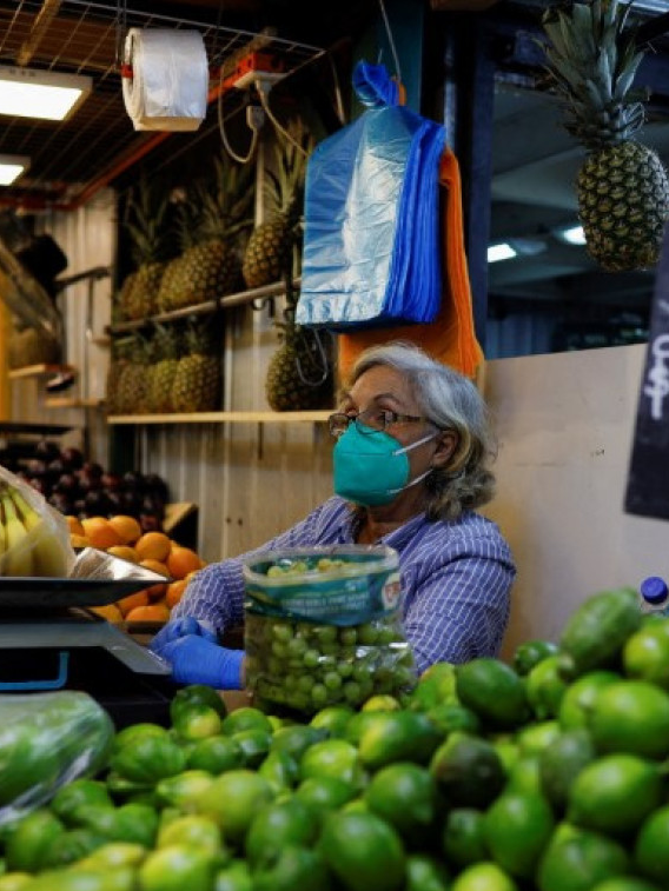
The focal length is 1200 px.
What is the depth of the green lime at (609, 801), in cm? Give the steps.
Edge pixels: (568, 796), (662, 796)
Real size ≈ 8.7 cm
Size in pixels = 662 − 568 = 94 px
Distance from the camera = focal length × real size / size in pixels = 1200 × 8.7 / 94 = 111.1 cm
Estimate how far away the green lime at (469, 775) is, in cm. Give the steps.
Edge pixels: (430, 770), (506, 770)
Real size ≈ 8.0 cm
Size in pixels = 506 − 430 = 76 px
Distance from the camera = focal length × real size / size in pixels = 1200 × 8.0 / 76 = 126.3 cm
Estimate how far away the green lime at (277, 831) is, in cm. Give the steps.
Edge pixels: (243, 843), (320, 816)
Real size ≈ 8.6 cm
Size in pixels = √((320 − 243)² + (843 − 816)²) = 82 px
Distance from the camera = focal length × real size / size in pixels = 1200 × 8.6 / 82 = 125.9 cm
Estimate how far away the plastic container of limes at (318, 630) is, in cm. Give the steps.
Edge pixels: (243, 654), (413, 654)
Real size ≈ 27.3 cm
Size in pixels = 413 − 243 = 170 px
Distance from the camera = focal length × real size / size in pixels = 1200 × 27.3 / 170 = 192.7 cm
